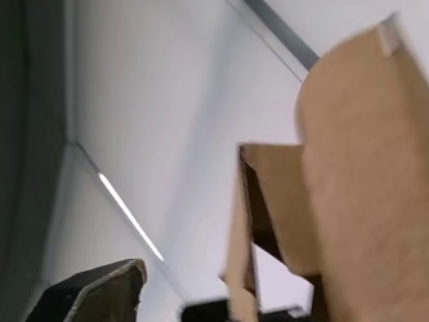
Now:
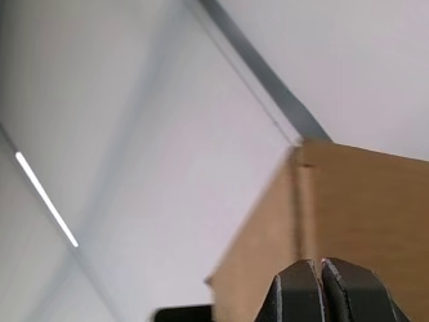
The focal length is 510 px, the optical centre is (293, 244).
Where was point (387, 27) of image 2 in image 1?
out of view
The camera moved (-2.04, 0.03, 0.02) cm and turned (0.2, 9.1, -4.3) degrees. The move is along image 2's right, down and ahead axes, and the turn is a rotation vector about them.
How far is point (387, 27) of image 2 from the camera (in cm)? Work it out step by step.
Same point in image 1: out of view, so can't triangulate
Estimated depth ≈ 84.8 cm
